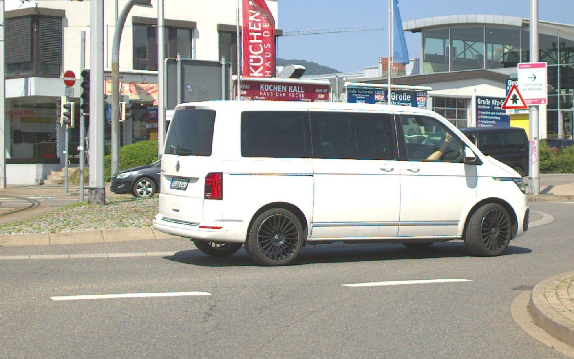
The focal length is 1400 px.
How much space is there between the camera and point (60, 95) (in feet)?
183

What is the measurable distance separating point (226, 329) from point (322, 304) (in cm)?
186

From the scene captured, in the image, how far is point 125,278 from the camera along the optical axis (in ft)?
51.6

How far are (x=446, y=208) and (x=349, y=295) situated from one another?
3849 millimetres

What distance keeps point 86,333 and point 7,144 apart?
164ft

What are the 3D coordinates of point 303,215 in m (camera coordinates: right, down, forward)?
(0.20, 0.42, 16.46)

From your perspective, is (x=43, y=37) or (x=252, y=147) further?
(x=43, y=37)

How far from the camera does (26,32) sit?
5808cm

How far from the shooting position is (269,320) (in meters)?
11.8

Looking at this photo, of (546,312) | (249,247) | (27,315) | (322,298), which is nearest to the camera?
(546,312)

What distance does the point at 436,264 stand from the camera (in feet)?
57.5

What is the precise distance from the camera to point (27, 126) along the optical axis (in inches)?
2407

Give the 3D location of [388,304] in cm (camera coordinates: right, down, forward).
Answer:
(94, 115, 1297)

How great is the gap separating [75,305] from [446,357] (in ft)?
14.2

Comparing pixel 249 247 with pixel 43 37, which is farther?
pixel 43 37

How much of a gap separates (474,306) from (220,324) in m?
2.54

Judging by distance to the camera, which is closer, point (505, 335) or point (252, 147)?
point (505, 335)

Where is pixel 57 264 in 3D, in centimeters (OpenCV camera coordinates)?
(-288, 106, 1760)

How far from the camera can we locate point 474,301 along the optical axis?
13223 mm

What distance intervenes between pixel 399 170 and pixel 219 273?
101 inches

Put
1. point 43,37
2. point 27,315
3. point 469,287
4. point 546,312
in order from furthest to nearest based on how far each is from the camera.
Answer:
point 43,37, point 469,287, point 27,315, point 546,312

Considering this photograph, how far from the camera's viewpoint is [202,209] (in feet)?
52.5

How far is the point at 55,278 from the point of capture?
1560 cm
